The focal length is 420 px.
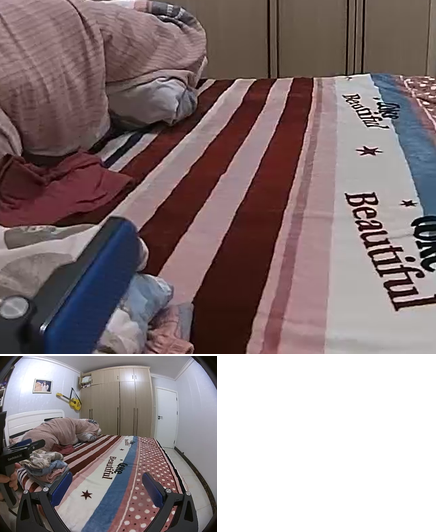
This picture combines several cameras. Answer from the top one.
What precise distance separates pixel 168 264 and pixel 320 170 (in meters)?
0.36

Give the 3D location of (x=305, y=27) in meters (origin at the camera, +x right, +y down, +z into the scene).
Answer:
(0.449, -0.787, 2.036)

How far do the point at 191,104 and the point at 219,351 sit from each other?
2.697 ft

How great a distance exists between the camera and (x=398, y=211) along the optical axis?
0.59 m

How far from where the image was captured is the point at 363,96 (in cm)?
115.8

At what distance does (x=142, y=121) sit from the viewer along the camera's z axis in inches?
40.68

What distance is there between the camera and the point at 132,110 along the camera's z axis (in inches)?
39.73

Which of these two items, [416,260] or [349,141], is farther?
[349,141]

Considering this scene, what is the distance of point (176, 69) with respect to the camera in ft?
3.53

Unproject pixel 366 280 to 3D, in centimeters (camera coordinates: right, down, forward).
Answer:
(17.4, 13.1, 46.9)

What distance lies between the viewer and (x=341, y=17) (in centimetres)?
196.8

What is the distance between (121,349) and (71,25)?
0.70 metres

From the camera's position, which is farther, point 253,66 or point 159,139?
point 253,66

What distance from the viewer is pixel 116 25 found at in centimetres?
86.1

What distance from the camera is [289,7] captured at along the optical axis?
2.01 metres

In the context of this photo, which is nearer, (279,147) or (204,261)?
(204,261)

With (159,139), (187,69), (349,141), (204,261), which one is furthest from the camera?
(187,69)

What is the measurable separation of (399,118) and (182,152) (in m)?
0.55

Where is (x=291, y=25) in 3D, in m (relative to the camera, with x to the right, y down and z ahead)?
(0.374, -0.796, 2.049)

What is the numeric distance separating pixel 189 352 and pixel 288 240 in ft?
0.87

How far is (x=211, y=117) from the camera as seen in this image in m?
1.12

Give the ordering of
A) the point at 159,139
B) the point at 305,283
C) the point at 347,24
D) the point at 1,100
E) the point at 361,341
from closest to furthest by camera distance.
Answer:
1. the point at 361,341
2. the point at 305,283
3. the point at 1,100
4. the point at 159,139
5. the point at 347,24

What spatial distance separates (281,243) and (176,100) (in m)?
0.56
